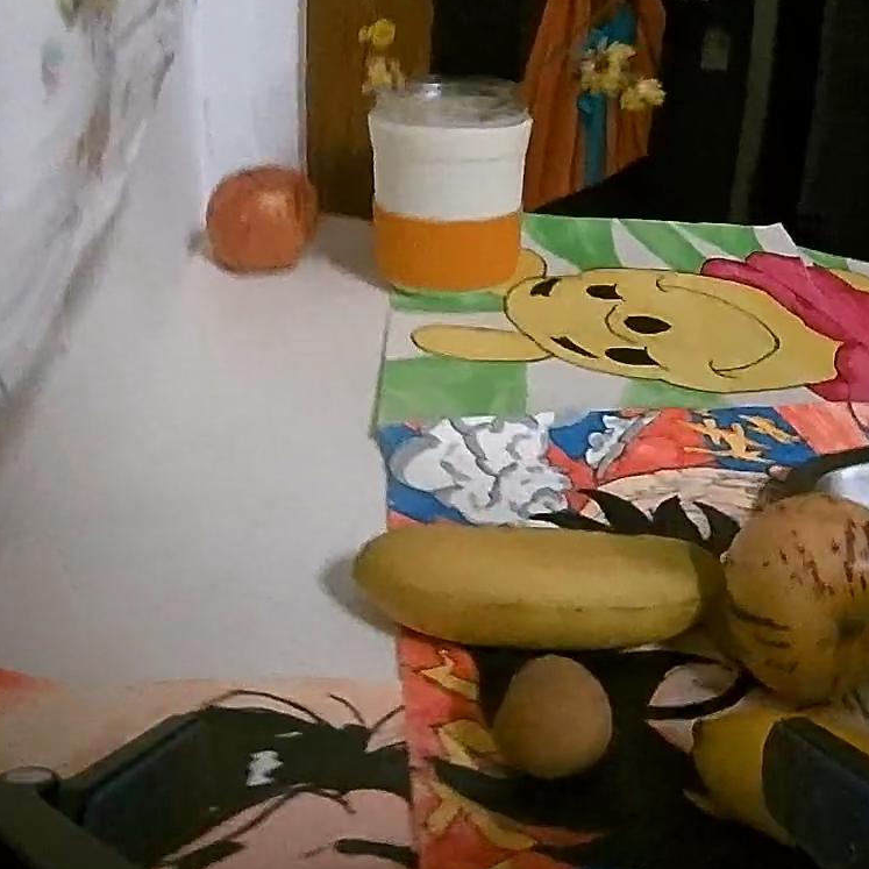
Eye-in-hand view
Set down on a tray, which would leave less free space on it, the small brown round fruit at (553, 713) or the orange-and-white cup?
The orange-and-white cup.
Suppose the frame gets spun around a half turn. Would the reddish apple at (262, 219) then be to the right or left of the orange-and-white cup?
Right.
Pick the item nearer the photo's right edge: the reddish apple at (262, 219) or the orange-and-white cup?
The orange-and-white cup.
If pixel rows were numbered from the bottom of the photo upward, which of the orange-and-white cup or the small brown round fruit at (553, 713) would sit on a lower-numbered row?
The small brown round fruit.
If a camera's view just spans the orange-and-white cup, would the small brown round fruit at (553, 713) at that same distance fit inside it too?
Yes.
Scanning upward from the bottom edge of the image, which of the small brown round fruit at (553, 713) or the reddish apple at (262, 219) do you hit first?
The small brown round fruit.
